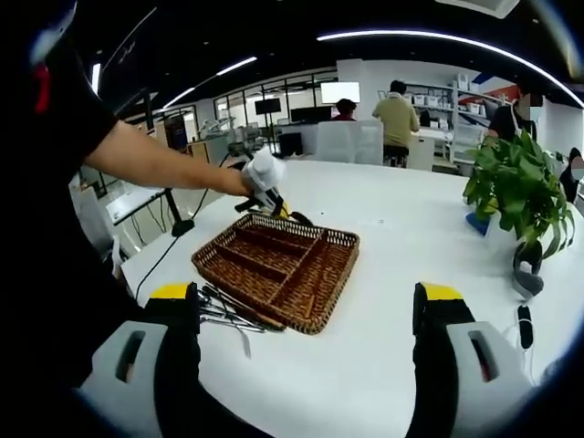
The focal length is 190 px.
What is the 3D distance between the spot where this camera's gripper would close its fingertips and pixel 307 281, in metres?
0.287

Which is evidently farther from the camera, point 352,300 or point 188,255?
point 188,255

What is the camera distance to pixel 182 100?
16.805ft

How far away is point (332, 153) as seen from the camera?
1.234 m

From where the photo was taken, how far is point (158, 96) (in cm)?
427.8

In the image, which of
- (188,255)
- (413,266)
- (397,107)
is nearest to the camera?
(413,266)

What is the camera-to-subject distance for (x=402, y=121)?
1.946m

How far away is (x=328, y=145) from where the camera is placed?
4.054ft

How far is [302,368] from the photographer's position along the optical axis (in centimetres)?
22.3

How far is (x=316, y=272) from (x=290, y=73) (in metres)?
6.555

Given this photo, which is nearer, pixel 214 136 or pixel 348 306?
pixel 348 306

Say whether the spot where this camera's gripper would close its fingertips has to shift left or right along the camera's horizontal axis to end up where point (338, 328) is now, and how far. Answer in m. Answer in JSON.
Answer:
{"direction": "right", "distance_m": 0.052}

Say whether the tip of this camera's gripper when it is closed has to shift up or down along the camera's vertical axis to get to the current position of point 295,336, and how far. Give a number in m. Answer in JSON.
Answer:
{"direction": "down", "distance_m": 0.178}

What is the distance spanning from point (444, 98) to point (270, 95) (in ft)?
18.011

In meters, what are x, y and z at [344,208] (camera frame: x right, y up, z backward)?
(0.146, -0.017, -0.662)

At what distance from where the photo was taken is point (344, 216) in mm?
615

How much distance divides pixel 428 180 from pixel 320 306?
0.830 metres

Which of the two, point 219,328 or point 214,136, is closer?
point 219,328

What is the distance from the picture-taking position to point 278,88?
18.381 ft

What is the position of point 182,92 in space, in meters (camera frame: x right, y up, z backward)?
(-4.039, 3.727, -4.765)

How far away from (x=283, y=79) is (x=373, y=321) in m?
6.779

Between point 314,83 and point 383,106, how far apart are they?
4178 mm

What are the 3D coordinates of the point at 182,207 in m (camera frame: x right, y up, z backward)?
(-1.999, -0.068, -2.797)

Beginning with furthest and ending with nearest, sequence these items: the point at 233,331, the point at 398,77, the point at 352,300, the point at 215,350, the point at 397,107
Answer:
the point at 398,77 > the point at 397,107 > the point at 352,300 > the point at 233,331 > the point at 215,350

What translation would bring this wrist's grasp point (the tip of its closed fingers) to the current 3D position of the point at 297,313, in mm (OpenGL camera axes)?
(-21, -151, -193)

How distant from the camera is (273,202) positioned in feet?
1.457

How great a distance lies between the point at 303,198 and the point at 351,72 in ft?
18.845
